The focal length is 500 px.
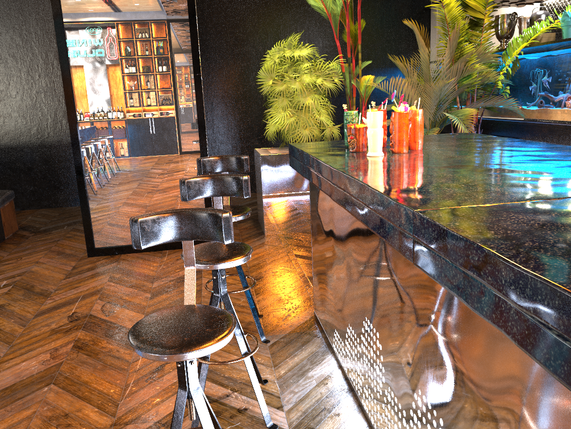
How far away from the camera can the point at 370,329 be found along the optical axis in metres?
2.14

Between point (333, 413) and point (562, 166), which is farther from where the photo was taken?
point (333, 413)

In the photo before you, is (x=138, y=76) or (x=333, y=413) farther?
(x=138, y=76)

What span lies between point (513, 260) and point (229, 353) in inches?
92.3

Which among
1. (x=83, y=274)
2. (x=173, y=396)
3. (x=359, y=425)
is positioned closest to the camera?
(x=359, y=425)

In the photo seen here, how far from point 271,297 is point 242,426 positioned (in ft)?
4.91

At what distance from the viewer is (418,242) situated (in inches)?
49.5

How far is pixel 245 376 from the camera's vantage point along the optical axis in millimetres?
2722

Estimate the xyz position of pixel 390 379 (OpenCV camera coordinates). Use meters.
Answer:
(0.40, 0.63, 1.93)

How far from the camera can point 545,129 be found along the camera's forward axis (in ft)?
16.9

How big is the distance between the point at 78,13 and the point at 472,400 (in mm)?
4588

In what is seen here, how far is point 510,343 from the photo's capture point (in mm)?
1094

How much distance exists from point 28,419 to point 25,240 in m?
3.76

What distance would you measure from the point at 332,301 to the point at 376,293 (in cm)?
84

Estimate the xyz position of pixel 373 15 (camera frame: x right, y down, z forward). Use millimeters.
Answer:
(1329, -2996, 7596)

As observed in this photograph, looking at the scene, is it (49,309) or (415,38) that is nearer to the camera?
(49,309)

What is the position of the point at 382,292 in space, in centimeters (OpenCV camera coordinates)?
(37, 30, 193)

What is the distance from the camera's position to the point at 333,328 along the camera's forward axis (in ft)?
9.36

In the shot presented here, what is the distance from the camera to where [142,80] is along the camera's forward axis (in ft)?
15.5

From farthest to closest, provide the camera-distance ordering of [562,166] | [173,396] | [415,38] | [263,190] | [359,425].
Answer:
[415,38] → [263,190] → [173,396] → [359,425] → [562,166]

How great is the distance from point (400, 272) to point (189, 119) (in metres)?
3.59

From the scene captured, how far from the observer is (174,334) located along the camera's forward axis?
1448 mm

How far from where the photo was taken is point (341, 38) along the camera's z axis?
299 inches
